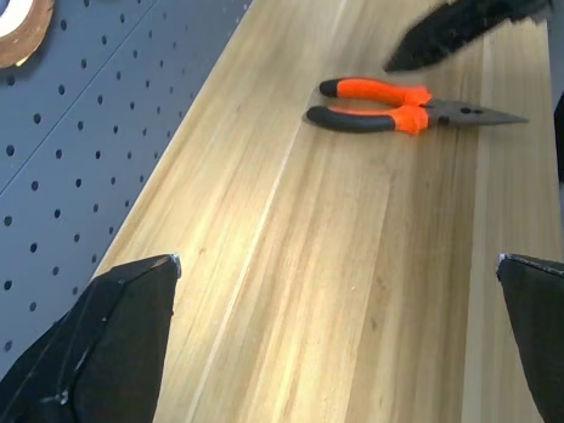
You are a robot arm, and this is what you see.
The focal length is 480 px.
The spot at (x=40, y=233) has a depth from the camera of 262mm.
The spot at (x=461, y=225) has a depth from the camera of 308mm.
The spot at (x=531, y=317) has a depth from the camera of 90mm.
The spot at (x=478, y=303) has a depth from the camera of 272mm.
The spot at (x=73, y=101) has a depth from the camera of 274mm.
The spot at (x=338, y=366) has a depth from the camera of 257mm.
